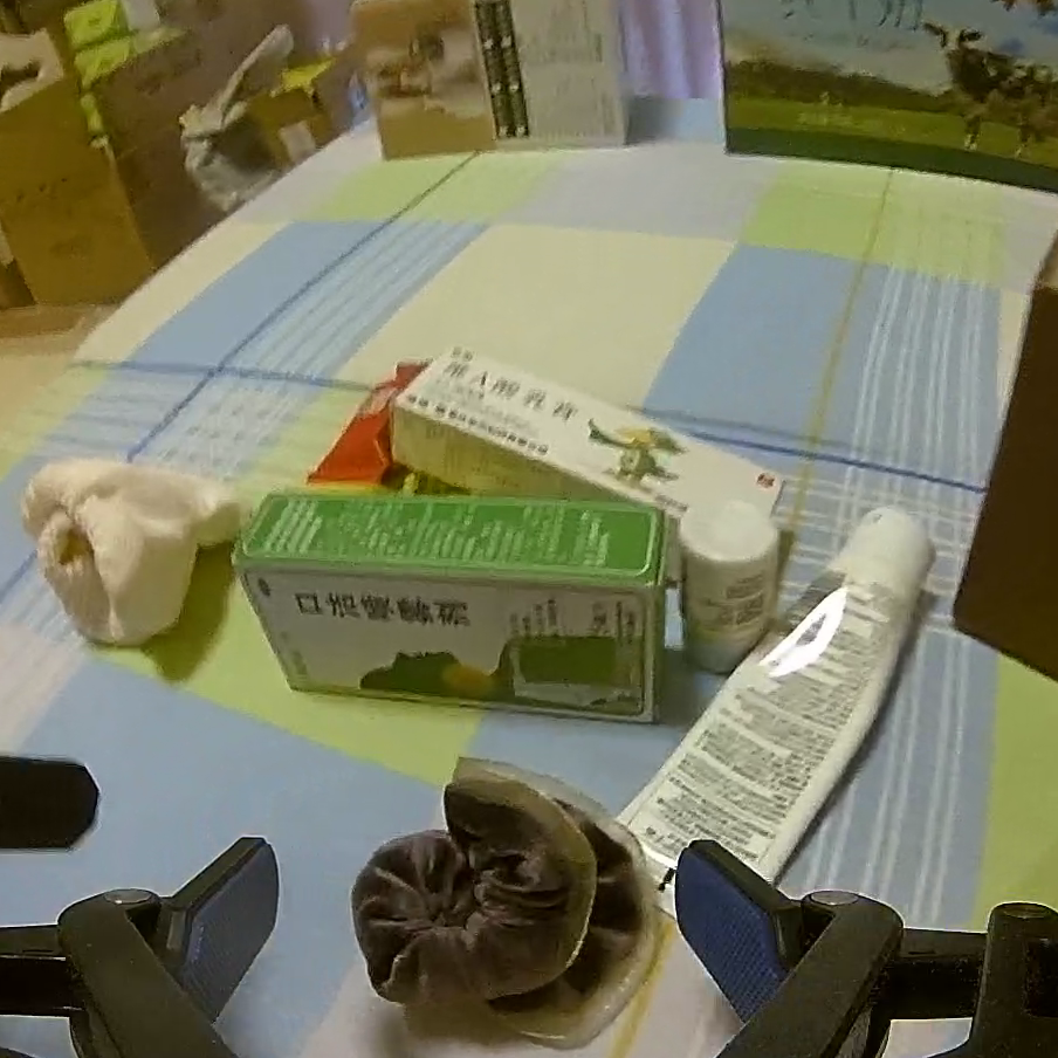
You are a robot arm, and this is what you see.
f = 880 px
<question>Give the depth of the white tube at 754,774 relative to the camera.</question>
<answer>8.6 inches</answer>
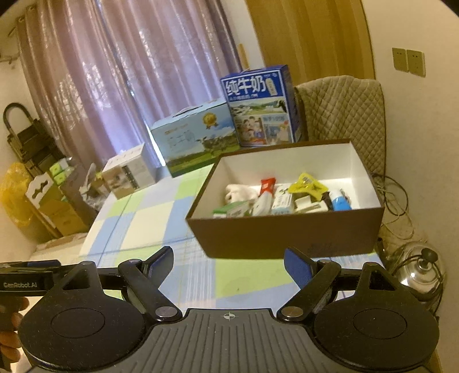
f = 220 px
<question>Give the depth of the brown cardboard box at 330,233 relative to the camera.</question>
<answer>12.6 inches</answer>
